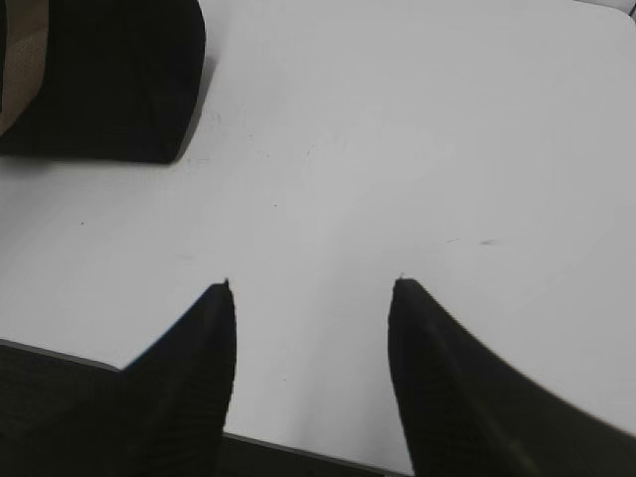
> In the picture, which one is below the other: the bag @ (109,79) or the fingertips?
the fingertips
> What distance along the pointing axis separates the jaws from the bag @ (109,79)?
~28.4 cm
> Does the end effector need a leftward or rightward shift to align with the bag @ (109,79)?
left
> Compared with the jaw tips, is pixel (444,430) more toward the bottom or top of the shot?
bottom
